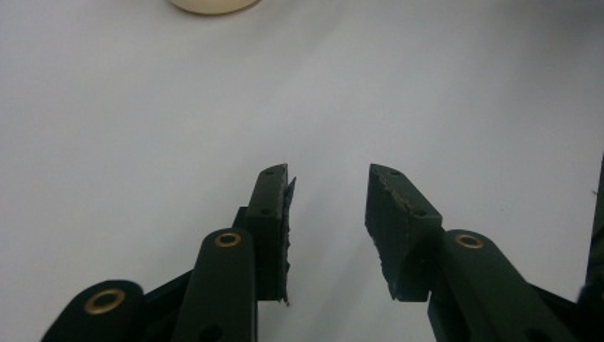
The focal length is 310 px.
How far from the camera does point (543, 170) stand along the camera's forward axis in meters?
0.192

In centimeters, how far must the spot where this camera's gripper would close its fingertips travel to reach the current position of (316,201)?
7.1

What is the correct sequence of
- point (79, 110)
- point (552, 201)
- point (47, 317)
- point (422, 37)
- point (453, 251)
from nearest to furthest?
1. point (453, 251)
2. point (47, 317)
3. point (552, 201)
4. point (79, 110)
5. point (422, 37)

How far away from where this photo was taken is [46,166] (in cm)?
19.9

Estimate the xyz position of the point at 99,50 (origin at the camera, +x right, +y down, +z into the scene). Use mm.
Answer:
(-168, -100, 253)

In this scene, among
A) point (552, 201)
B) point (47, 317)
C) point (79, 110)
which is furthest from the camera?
point (79, 110)

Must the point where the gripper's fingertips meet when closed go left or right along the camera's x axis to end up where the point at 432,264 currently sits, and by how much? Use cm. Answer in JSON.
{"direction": "right", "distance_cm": 2.2}

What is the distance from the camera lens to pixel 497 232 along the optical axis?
0.565ft

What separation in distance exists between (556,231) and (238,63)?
237mm

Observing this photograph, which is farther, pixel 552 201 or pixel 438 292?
pixel 552 201

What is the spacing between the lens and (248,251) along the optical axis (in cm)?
6.9

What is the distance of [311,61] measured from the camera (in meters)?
0.242

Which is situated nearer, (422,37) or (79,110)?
(79,110)

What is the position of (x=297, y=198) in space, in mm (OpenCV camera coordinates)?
(-3, 16, 185)

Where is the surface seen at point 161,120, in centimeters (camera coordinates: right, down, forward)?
(-9.9, -3.6, 21.6)

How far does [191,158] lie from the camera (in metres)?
0.200

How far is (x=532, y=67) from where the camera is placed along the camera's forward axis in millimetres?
236

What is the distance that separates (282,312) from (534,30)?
29.7 cm

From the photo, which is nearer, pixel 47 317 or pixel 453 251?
pixel 453 251

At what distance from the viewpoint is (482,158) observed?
0.197 m

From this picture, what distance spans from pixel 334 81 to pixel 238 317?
205 millimetres

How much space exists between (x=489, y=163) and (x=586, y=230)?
6.0cm

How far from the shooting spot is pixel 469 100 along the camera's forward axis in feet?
0.724

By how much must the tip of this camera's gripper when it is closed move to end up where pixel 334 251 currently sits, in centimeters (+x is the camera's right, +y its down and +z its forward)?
(0.8, 3.6, 5.5)

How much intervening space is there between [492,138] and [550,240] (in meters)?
0.070

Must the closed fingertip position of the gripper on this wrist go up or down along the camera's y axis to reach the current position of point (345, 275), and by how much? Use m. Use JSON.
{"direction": "down", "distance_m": 0.047}

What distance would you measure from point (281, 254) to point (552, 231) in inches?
6.79
